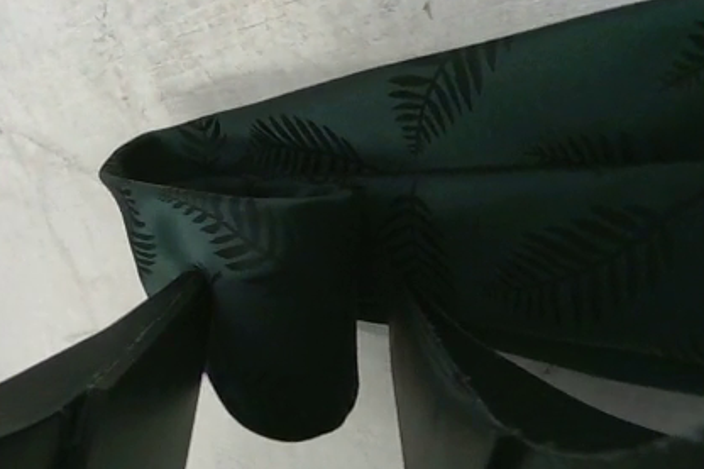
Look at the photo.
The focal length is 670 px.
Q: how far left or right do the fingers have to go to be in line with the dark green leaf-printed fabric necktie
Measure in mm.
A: right by 50
